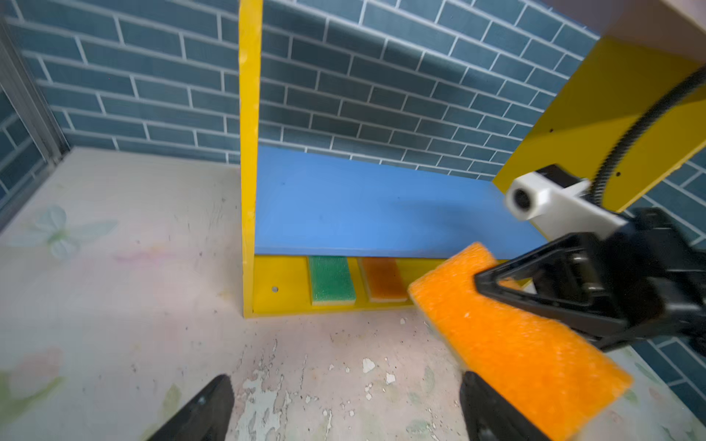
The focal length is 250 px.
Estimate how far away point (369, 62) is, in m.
0.528
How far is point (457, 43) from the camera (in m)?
0.542
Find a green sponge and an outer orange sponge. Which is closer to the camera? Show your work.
Green sponge: pixel (329, 273), depth ≈ 40.7 cm
Outer orange sponge: pixel (557, 379), depth ≈ 14.9 cm
Comparison: 14.9 < 40.7
Closer: outer orange sponge
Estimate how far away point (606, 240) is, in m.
0.163
